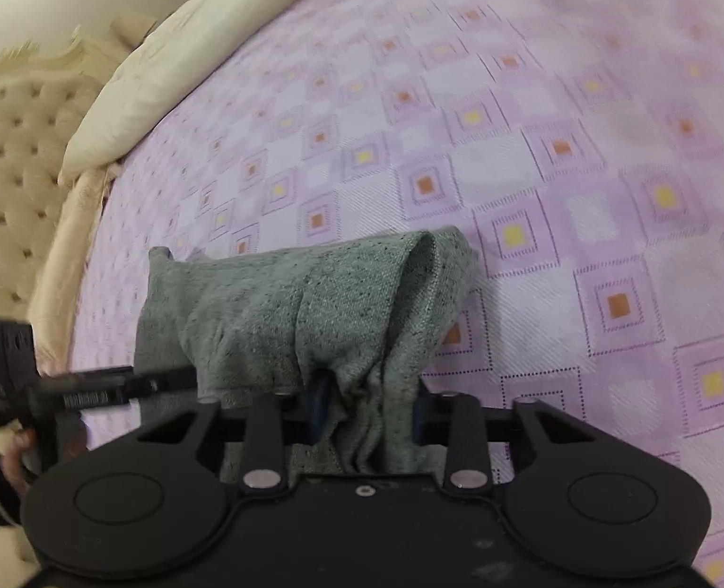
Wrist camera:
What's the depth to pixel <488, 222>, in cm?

Approximately 16.1 cm.

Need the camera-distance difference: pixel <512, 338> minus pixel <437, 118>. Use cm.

Approximately -5.9 cm.

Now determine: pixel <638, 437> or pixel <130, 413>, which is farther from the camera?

Pixel <130, 413>.

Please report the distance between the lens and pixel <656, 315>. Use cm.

Approximately 10.5 cm.

